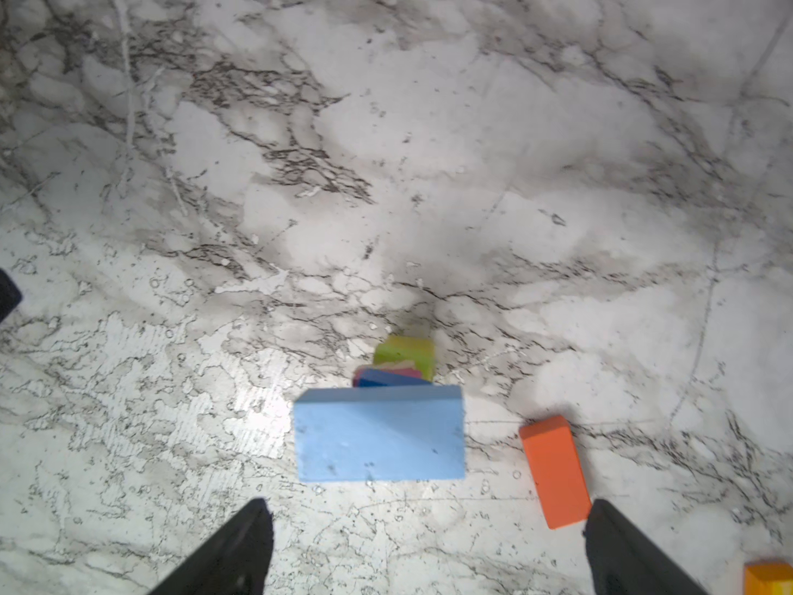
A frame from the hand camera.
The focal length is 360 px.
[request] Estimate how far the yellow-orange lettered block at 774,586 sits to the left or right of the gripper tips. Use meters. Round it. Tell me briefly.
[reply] From here, 0.22 m right.
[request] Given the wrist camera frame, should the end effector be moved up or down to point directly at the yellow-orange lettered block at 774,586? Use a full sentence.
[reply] Shift down, then it points at the yellow-orange lettered block at 774,586.
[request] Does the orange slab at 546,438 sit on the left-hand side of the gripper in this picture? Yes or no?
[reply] No.
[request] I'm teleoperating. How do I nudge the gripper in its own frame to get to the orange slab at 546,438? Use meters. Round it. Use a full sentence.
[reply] The gripper should go 0.07 m right, 0.08 m down and 0.10 m forward.
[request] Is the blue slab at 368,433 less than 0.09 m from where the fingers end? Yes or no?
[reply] Yes.
